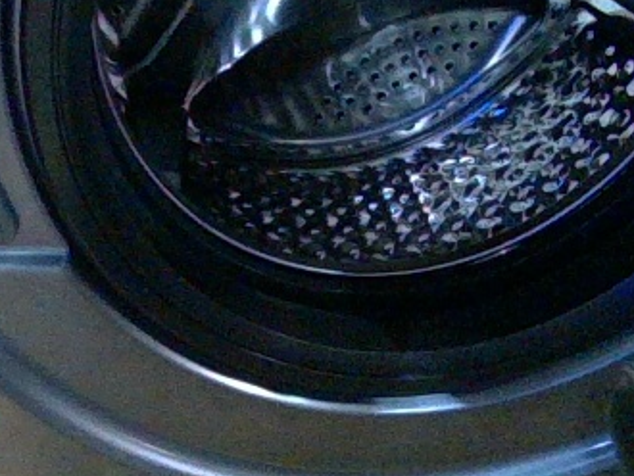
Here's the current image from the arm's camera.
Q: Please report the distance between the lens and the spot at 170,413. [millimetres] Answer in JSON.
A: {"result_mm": 429}
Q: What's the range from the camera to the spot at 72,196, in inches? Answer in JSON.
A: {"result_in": 13.5}
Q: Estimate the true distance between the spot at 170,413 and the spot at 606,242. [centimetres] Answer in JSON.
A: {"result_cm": 27.2}
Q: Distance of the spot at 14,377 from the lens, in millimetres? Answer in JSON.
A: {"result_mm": 390}
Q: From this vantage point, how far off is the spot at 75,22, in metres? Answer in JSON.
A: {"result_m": 0.297}
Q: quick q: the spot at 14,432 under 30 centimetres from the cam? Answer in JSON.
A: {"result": false}
